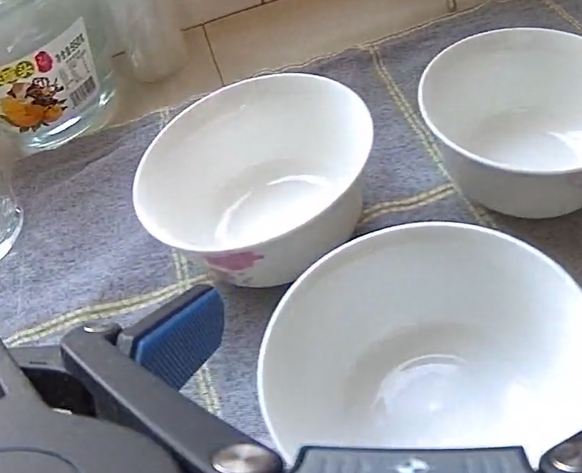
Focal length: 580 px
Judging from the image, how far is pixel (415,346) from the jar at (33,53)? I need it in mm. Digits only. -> 280
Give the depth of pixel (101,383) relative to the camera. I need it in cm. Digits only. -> 8.3
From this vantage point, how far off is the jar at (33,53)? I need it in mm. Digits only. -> 321
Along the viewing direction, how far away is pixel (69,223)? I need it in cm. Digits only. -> 32.7
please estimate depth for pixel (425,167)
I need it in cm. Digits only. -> 29.6
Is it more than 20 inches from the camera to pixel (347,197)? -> No.
